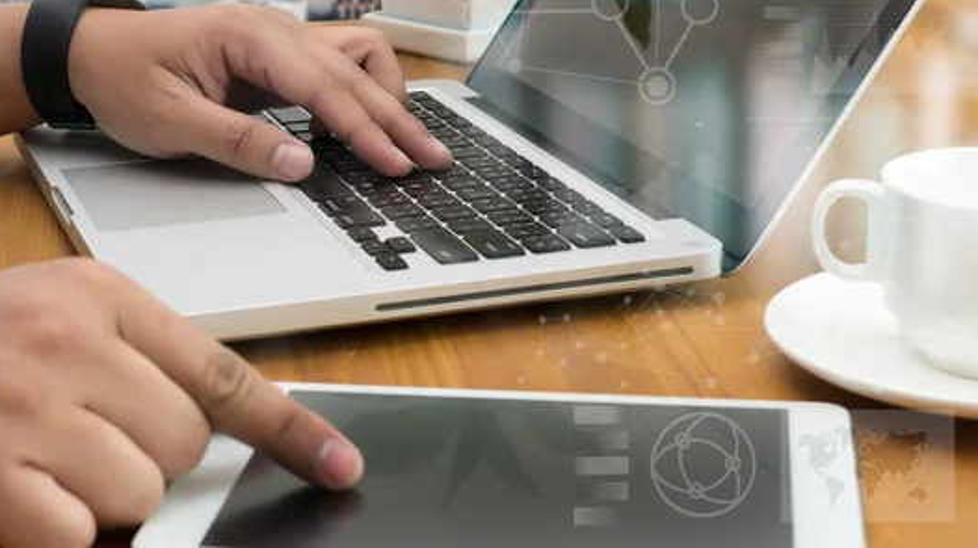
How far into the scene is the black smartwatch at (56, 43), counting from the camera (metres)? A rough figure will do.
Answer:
Estimated at 1.02 metres.
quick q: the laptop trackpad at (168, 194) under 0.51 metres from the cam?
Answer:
no
